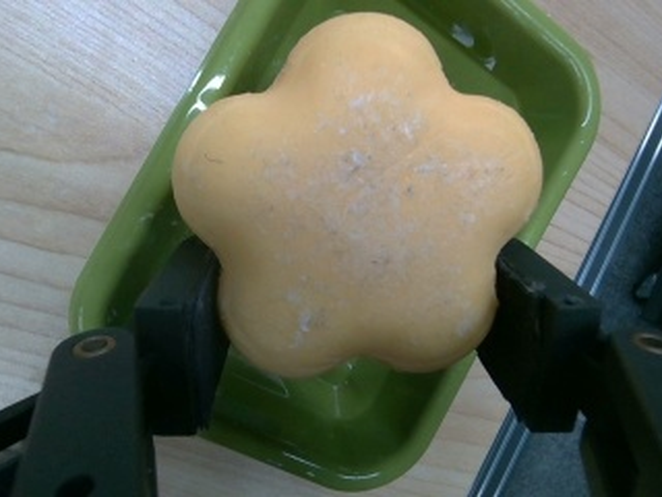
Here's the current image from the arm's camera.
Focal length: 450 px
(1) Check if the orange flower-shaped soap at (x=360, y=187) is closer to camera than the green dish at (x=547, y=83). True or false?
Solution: true
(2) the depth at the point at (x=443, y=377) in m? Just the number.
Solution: 0.116
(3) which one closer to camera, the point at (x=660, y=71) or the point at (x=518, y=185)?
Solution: point at (x=518, y=185)
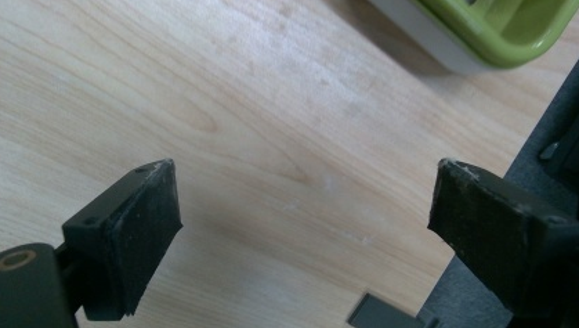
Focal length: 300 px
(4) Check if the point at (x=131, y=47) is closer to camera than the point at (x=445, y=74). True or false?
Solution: true
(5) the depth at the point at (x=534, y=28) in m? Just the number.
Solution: 0.120
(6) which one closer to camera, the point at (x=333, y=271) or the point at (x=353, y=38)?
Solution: point at (x=353, y=38)
